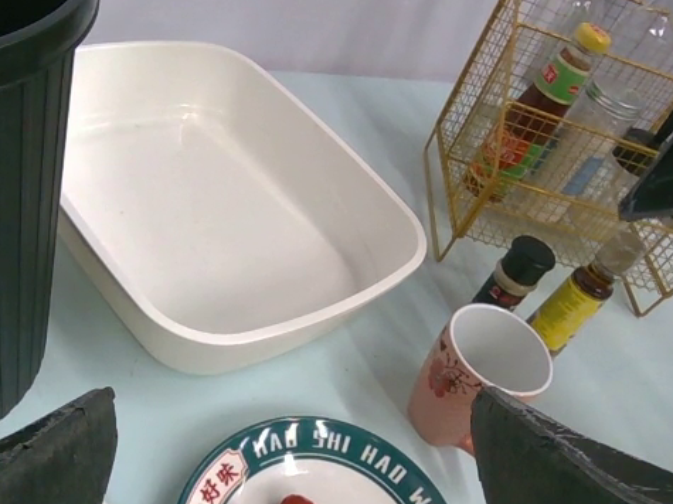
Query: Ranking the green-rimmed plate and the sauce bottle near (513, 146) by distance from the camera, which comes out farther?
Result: The sauce bottle
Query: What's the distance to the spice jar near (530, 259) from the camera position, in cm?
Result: 51.7 cm
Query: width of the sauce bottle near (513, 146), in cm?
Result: 4.8 cm
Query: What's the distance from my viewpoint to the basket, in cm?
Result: 68.6 cm
